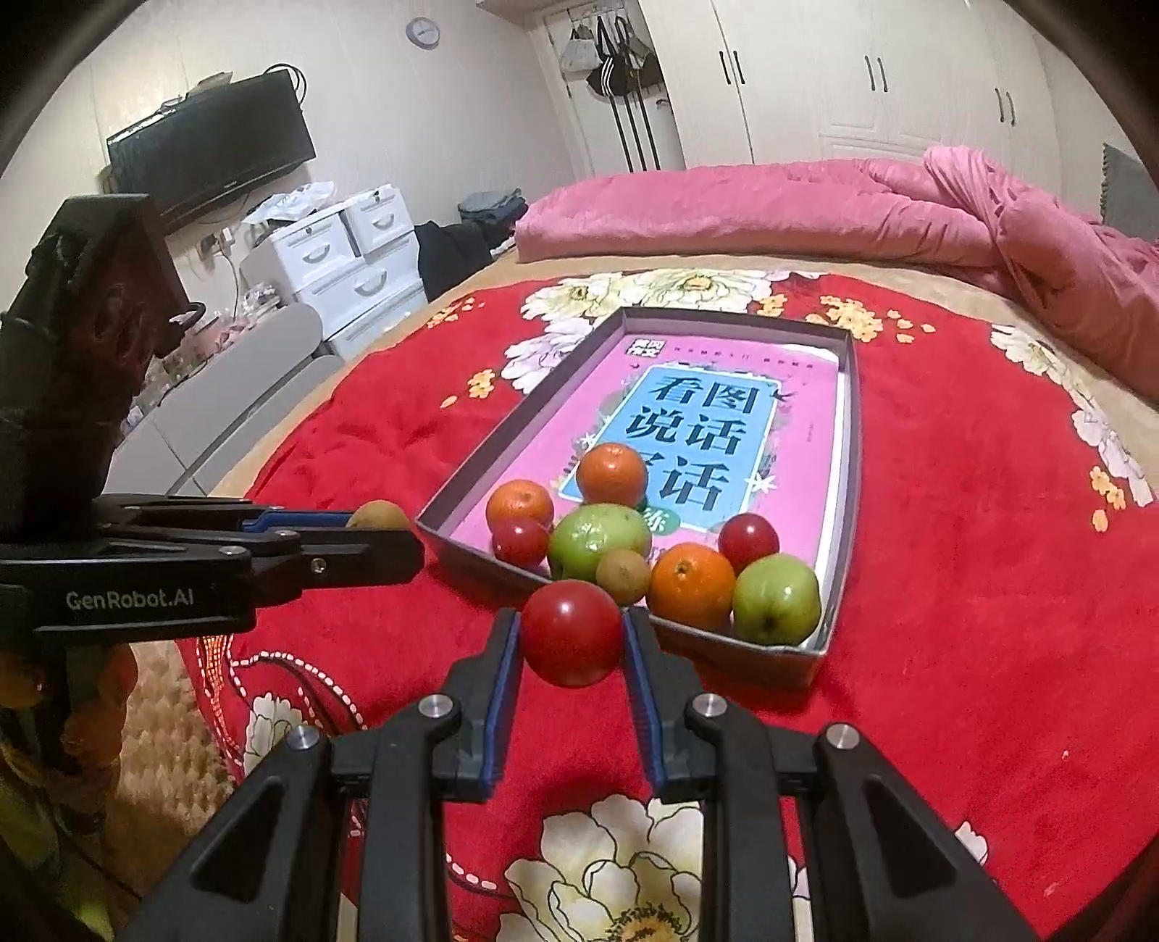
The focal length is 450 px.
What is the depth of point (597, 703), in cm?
19.0
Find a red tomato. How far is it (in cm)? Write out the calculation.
Pixel: (569, 622)
Edges: (520, 633), (623, 633)
Size in pixels = 623 - 520 = 103 px
Real size ≈ 2.6 cm
Distance from the camera = focal length * real size / size in pixels = 450 * 2.6 / 103 = 11.4 cm
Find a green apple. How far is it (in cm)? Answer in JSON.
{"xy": [779, 593], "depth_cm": 15.7}
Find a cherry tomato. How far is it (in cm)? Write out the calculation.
Pixel: (516, 538)
Edges: (492, 536), (547, 546)
Size in pixels = sqrt((547 - 492)^2 + (546 - 536)^2) = 56 px
Real size ≈ 2.9 cm
Distance from the camera = focal length * real size / size in pixels = 450 * 2.9 / 56 = 23.3 cm
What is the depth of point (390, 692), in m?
0.211
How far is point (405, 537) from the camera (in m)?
0.141
